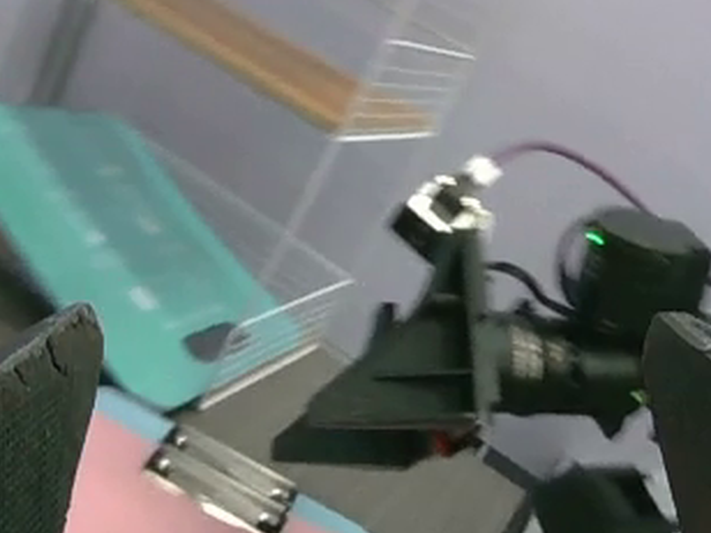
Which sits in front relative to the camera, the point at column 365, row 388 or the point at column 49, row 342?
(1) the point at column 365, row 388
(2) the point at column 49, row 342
(2)
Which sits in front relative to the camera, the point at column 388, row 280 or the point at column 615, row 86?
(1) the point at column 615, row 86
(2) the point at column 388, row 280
(1)
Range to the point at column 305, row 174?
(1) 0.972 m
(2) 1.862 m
(1)
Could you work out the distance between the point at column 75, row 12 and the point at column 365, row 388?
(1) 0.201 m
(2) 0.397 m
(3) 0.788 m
(3)
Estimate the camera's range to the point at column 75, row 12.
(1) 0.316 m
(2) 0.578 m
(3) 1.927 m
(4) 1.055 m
(4)
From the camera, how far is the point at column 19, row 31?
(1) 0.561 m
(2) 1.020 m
(2)
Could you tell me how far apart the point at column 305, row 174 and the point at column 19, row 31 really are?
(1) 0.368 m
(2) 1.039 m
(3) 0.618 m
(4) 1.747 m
(1)
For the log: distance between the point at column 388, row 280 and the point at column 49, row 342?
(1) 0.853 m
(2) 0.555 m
(1)
